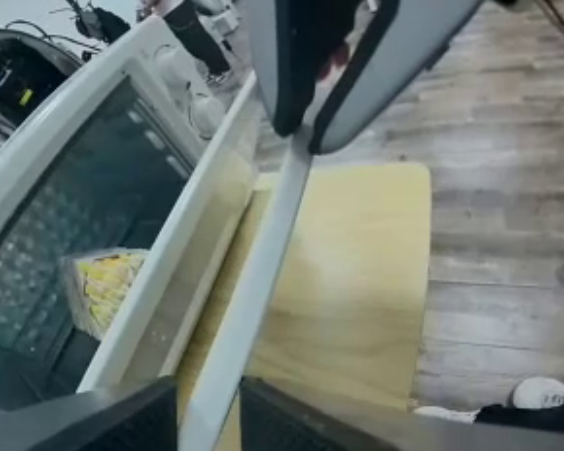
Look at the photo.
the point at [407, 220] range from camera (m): 0.329
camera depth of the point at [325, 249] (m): 0.345
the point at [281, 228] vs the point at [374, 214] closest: point at [281, 228]
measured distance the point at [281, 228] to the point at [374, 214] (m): 0.246
